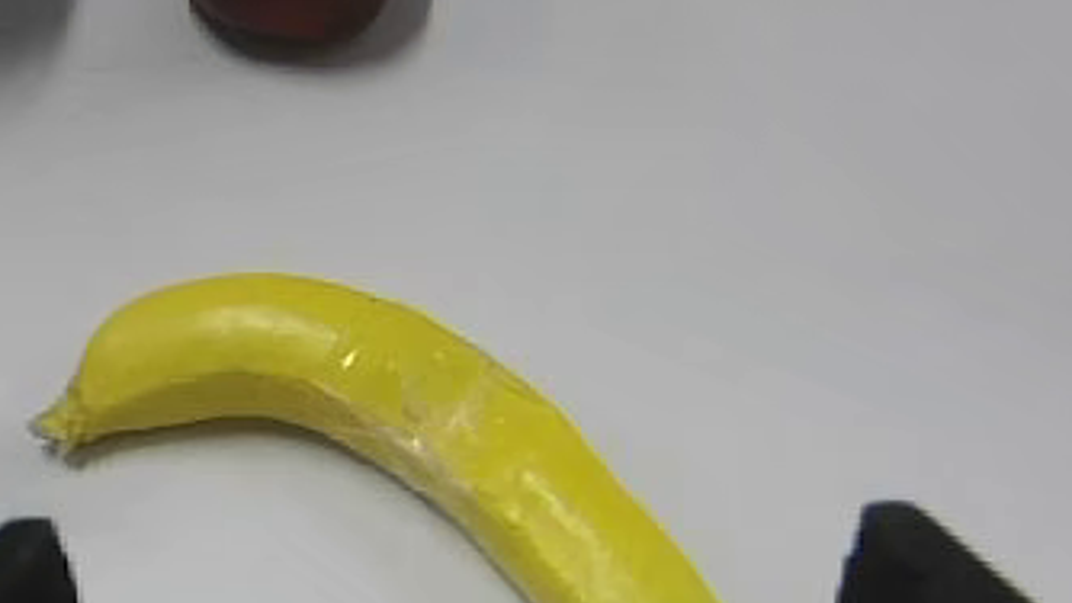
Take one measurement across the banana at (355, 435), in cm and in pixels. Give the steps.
True size ≈ 16.5 cm
Edge pixels: (103, 321), (720, 601)
Size in pixels = √((720 − 103)² + (601 − 321)²) = 678 px
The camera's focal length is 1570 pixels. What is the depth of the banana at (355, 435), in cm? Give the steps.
Distance = focal length × true size ÷ size in pixels = 1570 × 16.5 ÷ 678 = 38.2 cm
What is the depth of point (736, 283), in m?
0.429
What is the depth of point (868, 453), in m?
0.394
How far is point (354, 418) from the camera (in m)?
0.373
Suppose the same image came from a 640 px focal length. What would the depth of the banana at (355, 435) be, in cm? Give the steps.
Distance = focal length × true size ÷ size in pixels = 640 × 16.5 ÷ 678 = 15.6 cm
